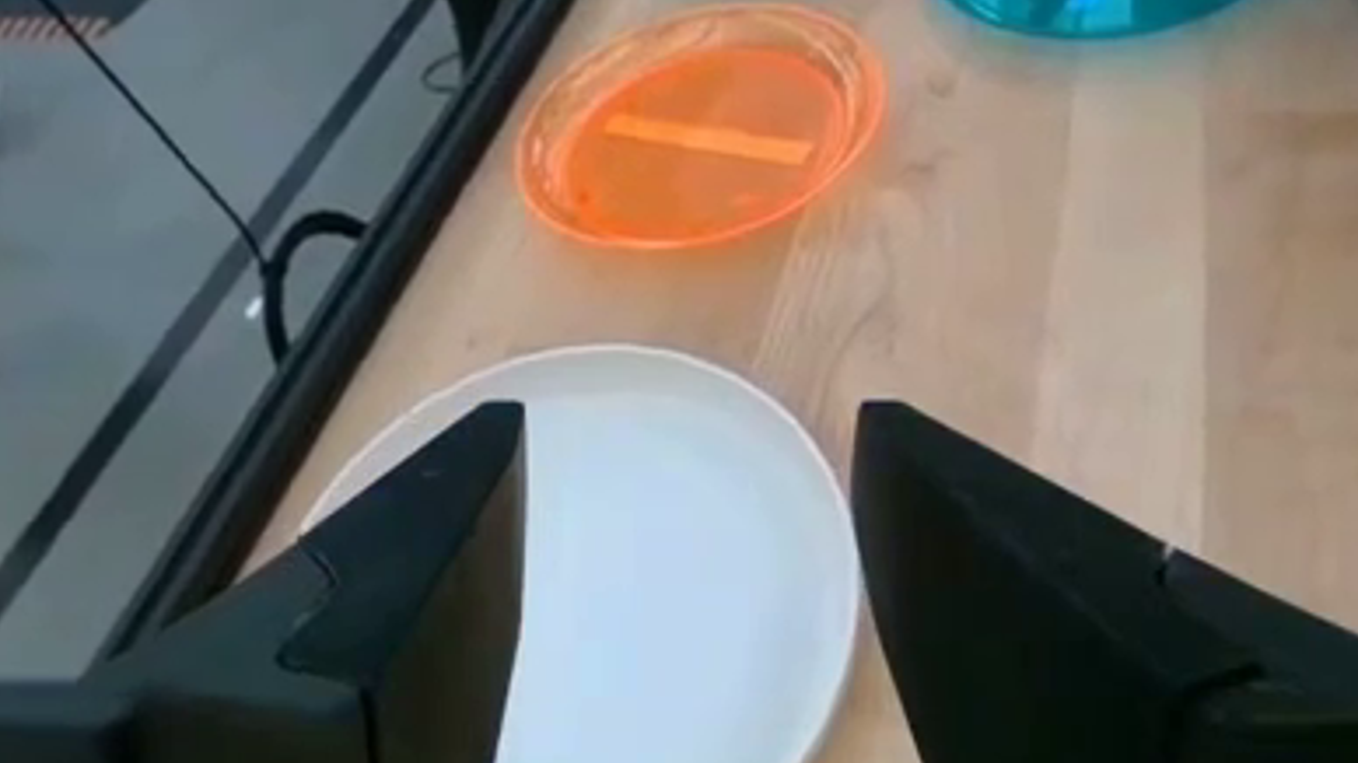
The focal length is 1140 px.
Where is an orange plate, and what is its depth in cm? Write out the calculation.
Pixel: (694, 134)
Edge pixels: (527, 193), (878, 61)
Size in the image = √((878 - 527)² + (193 - 61)²) = 375 px
Real size ≈ 16.1 cm
Distance from the camera = focal length · real size / size in the image = 1140 · 16.1 / 375 = 48.9 cm
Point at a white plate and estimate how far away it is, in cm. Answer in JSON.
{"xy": [694, 565], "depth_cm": 34.9}
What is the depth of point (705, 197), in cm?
46.6
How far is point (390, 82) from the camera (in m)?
2.315
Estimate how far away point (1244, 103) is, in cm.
41.5
